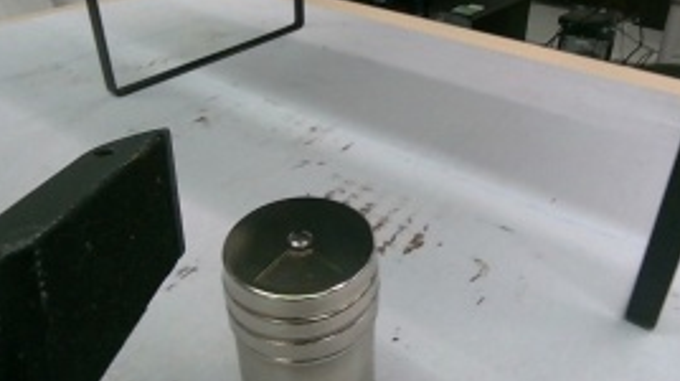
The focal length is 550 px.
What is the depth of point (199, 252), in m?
0.254
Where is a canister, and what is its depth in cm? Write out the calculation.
Pixel: (300, 311)
Endpoints: (227, 308), (376, 308)
Span in pixels = 376 - 227 = 149 px
Real span ≈ 3.8 cm
Distance = focal length * real span / span in pixels = 550 * 3.8 / 149 = 14.0 cm
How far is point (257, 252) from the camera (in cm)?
14.2
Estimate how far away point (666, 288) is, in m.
0.207
